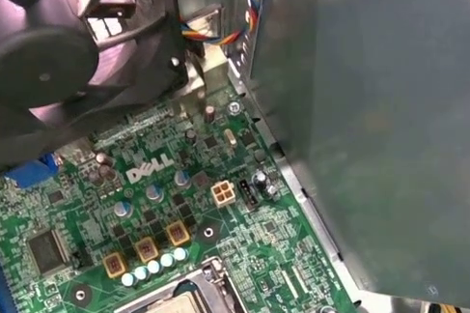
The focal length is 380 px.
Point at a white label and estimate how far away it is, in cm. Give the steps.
Pixel: (147, 169)
Endpoints: (127, 178), (169, 158)
Span in pixels = √((169 − 127)² + (178 − 158)²) = 47 px
True span ≈ 2.6 cm
Distance from the camera = focal length × true span ÷ span in pixels = 380 × 2.6 ÷ 47 = 21.0 cm
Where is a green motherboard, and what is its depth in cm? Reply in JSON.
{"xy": [168, 237], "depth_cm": 20.4}
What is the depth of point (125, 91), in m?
0.161
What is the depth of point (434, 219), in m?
0.111
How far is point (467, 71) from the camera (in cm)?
7.6
